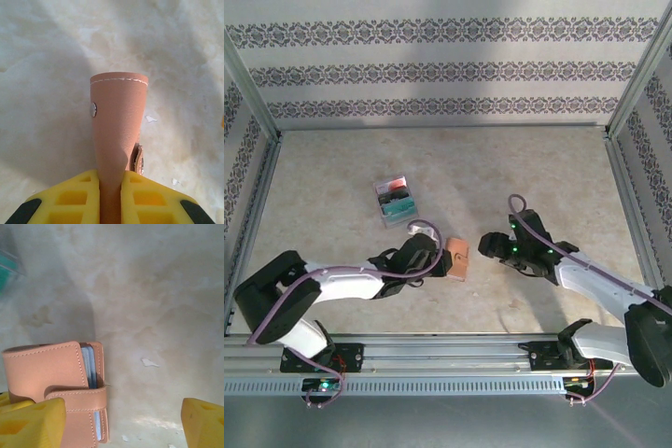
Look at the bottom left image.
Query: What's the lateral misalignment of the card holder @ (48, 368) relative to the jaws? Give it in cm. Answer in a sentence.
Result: The sideways correction needed to align the end effector with the card holder @ (48, 368) is 6.1 centimeters to the left.
